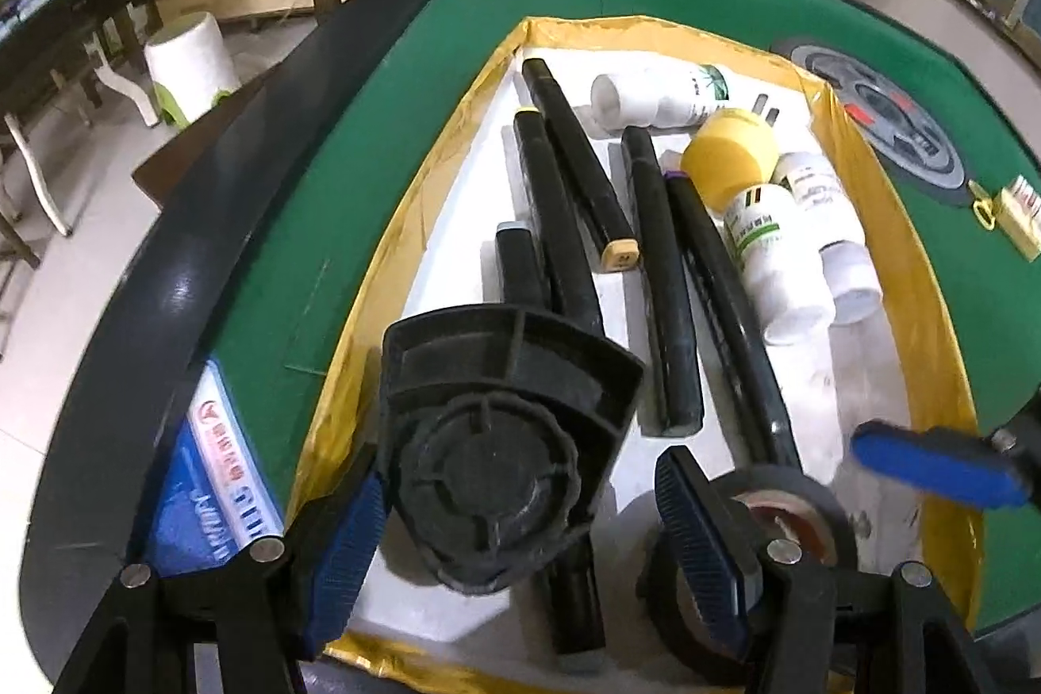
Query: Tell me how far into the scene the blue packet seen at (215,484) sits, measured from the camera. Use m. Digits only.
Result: 0.130
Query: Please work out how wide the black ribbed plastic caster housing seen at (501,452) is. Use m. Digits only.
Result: 0.054
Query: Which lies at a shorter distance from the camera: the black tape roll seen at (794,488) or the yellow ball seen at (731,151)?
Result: black tape roll
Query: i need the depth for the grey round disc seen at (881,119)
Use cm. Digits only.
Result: 29.3
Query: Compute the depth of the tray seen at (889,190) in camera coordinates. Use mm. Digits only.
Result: 166
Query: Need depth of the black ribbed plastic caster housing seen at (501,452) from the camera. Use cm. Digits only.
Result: 10.4
